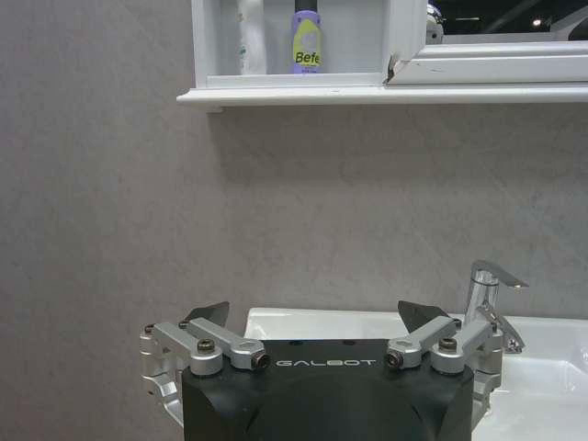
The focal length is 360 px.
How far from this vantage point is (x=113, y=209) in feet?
2.269

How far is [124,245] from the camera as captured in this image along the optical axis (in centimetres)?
70.5

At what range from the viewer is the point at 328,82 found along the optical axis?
0.497m

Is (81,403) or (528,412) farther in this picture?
(81,403)

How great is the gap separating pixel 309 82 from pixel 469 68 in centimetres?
21.4

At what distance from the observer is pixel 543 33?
521 mm

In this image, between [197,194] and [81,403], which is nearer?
[197,194]

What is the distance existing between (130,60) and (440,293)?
0.699 metres

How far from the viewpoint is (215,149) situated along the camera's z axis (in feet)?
2.117

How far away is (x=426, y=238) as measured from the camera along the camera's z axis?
2.104ft

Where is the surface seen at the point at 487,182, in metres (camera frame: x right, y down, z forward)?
(0.328, -0.073, 0.611)

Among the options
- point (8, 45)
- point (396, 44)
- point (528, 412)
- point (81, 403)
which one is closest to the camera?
point (396, 44)

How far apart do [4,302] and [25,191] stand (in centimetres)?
25.7

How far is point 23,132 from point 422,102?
0.716 m

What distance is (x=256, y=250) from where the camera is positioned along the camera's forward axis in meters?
0.678

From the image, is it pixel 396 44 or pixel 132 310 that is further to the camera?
pixel 132 310

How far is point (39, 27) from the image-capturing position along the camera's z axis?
0.635 metres

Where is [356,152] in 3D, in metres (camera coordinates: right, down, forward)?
(0.105, -0.124, 0.622)

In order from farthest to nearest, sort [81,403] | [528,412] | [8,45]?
[81,403] > [8,45] > [528,412]

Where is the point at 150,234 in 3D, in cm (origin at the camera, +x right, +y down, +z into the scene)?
(-28.1, 1.9, 69.5)

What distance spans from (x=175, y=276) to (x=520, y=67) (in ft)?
2.158

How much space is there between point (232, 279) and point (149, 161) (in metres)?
0.271

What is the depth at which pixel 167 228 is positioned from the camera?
688mm
